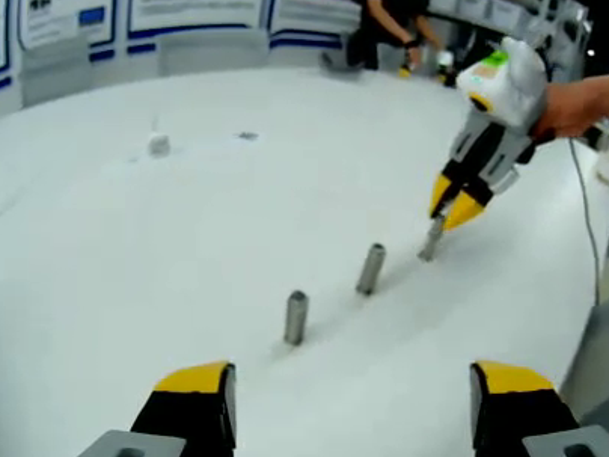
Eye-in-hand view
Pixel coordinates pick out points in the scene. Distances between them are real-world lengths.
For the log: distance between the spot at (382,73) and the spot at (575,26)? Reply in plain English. The direct distance between the spot at (382,73) and the spot at (575,26) works out to 262.4cm.
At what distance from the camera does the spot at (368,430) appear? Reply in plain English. From where the picture was taken, the spot at (368,430) is about 19.7cm away.
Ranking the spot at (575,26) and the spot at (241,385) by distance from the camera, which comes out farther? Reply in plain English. For the spot at (575,26) versus the spot at (241,385), the deeper object is the spot at (575,26).
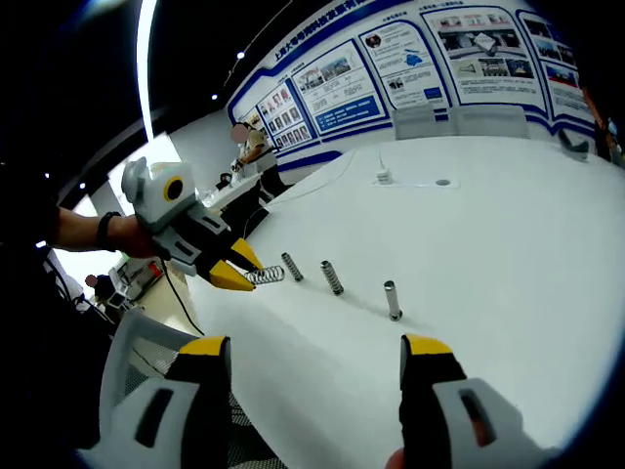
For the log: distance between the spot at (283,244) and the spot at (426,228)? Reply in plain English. The direct distance between the spot at (283,244) and the spot at (426,228) works out to 32.5cm.
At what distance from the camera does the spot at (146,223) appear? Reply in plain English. From where the picture was taken, the spot at (146,223) is about 16.6cm away.
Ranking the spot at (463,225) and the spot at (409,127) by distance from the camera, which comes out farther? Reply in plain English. For the spot at (463,225) versus the spot at (409,127), the deeper object is the spot at (409,127).
